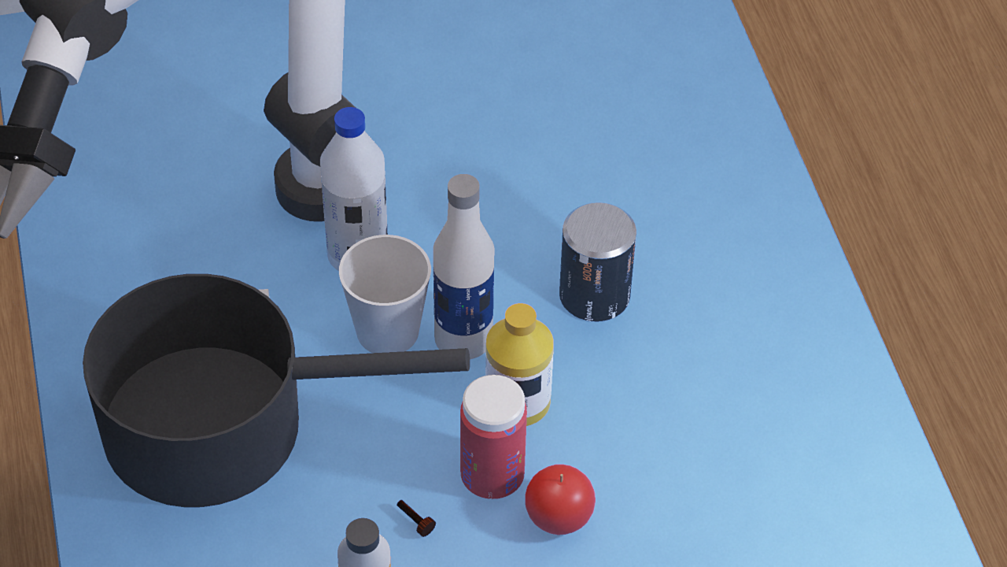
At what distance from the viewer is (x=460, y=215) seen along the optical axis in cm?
202.5

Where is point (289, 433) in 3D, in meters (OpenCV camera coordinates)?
(-0.207, 0.145, 2.071)

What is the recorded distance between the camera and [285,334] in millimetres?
2072

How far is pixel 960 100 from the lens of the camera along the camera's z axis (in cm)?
369.5

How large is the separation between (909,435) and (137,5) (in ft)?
3.364

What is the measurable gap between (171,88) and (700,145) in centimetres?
59.7

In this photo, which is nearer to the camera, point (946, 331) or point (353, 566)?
point (353, 566)

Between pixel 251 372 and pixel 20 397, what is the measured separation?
121.4 centimetres

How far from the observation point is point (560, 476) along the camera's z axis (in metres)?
2.000

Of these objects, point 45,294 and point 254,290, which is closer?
point 254,290

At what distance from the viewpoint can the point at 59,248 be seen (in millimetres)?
2260

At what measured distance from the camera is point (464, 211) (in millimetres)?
2020

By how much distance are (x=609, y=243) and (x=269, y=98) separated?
0.389 m

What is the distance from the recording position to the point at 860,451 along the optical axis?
2.108 metres

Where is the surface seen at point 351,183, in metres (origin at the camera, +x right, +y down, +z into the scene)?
(-0.152, -0.100, 2.131)

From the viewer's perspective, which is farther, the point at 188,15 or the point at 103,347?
the point at 188,15

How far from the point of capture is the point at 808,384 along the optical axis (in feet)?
7.086
